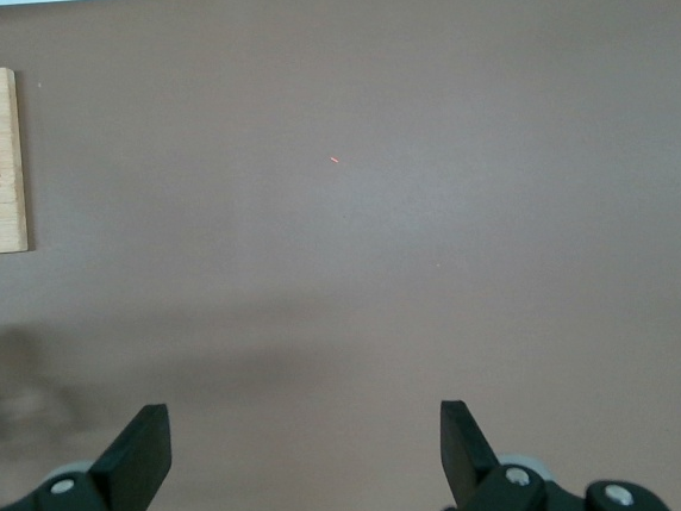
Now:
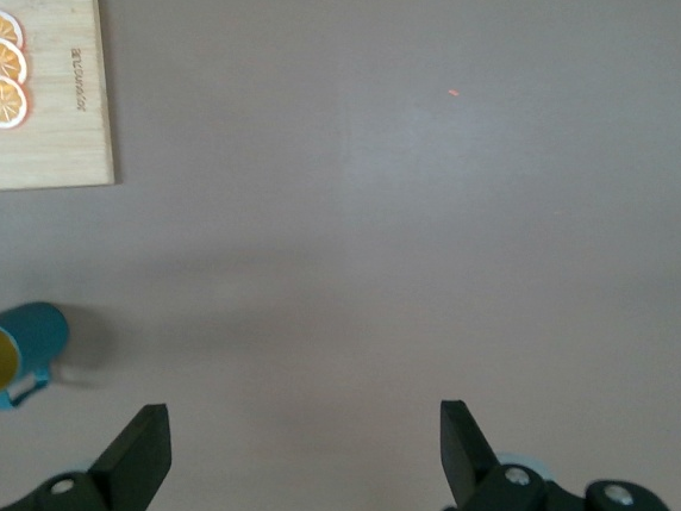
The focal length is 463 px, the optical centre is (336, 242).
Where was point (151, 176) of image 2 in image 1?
[62, 243]
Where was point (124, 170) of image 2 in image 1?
[37, 238]
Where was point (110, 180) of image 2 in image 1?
[22, 247]
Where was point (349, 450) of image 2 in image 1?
[251, 501]
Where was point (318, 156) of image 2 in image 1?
[213, 220]
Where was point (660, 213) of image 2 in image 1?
[533, 263]
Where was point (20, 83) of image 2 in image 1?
out of view
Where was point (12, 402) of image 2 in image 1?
out of view
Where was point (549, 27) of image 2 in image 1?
[417, 100]
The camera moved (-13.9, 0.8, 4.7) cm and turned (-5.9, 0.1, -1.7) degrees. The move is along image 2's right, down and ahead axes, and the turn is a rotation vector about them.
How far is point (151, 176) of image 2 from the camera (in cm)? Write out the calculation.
Match in image 1: (62, 243)
Lens distortion: small
With the camera's turn undone = (62, 243) rotated by (5.9, -0.1, 1.7) degrees = (60, 187)
Parallax in x = 60 - 151 = -91 px
Pixels from centre = 60 - 336 = -276 px
Depth = (focal length * move right - pixels from centre * move ahead) / parallax = (463 * (-13.9) - (-276) * 4.7) / (-91) = (-6435.7 - (-1297.2)) / (-91) = -5138.5 / (-91) = 56.5 cm
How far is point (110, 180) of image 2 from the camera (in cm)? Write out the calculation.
Match in image 1: (22, 247)
Lens distortion: small
With the camera's turn undone = (22, 247) rotated by (5.9, -0.1, 1.7) degrees = (20, 190)
Parallax in x = 20 - 110 = -90 px
Pixels from centre = 20 - 336 = -316 px
Depth = (focal length * move right - pixels from centre * move ahead) / parallax = (463 * (-13.9) - (-316) * 4.7) / (-90) = (-6435.7 - (-1485.2)) / (-90) = -4950.5 / (-90) = 55.0 cm
